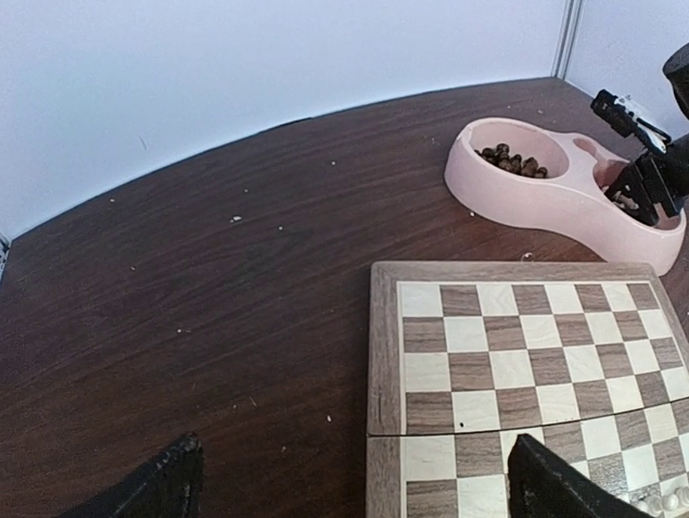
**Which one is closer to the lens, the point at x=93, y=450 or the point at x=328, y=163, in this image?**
point at x=93, y=450

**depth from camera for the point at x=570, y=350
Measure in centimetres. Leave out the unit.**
23.2

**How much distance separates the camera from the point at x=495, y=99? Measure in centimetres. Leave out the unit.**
56.4

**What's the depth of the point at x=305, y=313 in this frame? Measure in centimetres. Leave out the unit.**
30.1

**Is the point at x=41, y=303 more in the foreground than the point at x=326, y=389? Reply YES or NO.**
NO

